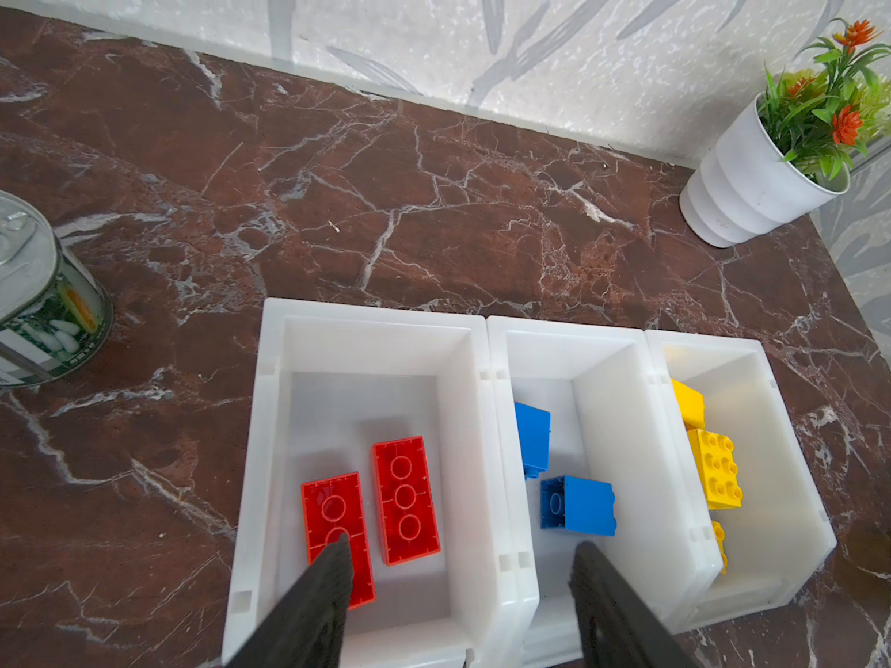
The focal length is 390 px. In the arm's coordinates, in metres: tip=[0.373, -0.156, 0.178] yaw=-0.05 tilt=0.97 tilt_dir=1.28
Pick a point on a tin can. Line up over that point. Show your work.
Tin can: pixel (12, 312)
Going straight down, the gripper lands at: (372, 559)
Gap right in the picture ≈ -0.173 m
Gap up in the picture ≈ 0.094 m
Picture right, in the arm's axes = (cos(yaw), sin(yaw)) = (cos(-0.05), sin(-0.05)) = (0.999, -0.050)
Picture up, in the arm's axes = (-sin(yaw), cos(yaw)) = (0.050, 0.999)
Move = gap right × picture right + gap up × picture up = -0.173 × (0.999, -0.050) + 0.094 × (0.050, 0.999) = (-0.168, 0.103) m
Target = tip + move = (0.373, -0.156) + (-0.168, 0.103) = (0.205, -0.053) m
Length of the move = √((-0.168)² + 0.103²) = 0.197 m
Already lined up (within 0.02 m)? 0.197 ≥ 0.02, so no
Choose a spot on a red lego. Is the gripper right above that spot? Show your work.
Red lego: pixel (400, 466)
Going straight down, the gripper lands at: (372, 559)
Gap right in the picture ≈ 0.014 m
Gap up in the picture ≈ 0.049 m
Picture right, in the arm's axes = (cos(yaw), sin(yaw)) = (cos(-0.05), sin(-0.05)) = (0.999, -0.050)
Picture up, in the arm's axes = (-sin(yaw), cos(yaw)) = (0.050, 0.999)
Move = gap right × picture right + gap up × picture up = 0.014 × (0.999, -0.050) + 0.049 × (0.050, 0.999) = (0.016, 0.048) m
Target = tip + move = (0.373, -0.156) + (0.016, 0.048) = (0.389, -0.108) m
Length of the move = √(0.016² + 0.048²) = 0.051 m
Lined up (within 0.02 m)? 0.051 ≥ 0.02, so no
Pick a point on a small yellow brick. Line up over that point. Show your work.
Small yellow brick: pixel (711, 447)
Going straight down, the gripper lands at: (372, 559)
Gap right in the picture ≈ 0.239 m
Gap up in the picture ≈ 0.067 m
Picture right, in the arm's axes = (cos(yaw), sin(yaw)) = (cos(-0.05), sin(-0.05)) = (0.999, -0.050)
Picture up, in the arm's axes = (-sin(yaw), cos(yaw)) = (0.050, 0.999)
Move = gap right × picture right + gap up × picture up = 0.239 × (0.999, -0.050) + 0.067 × (0.050, 0.999) = (0.242, 0.055) m
Target = tip + move = (0.373, -0.156) + (0.242, 0.055) = (0.615, -0.101) m
Length of the move = √(0.242² + 0.055²) = 0.248 m
Already lined up (within 0.02 m)? 0.248 ≥ 0.02, so no
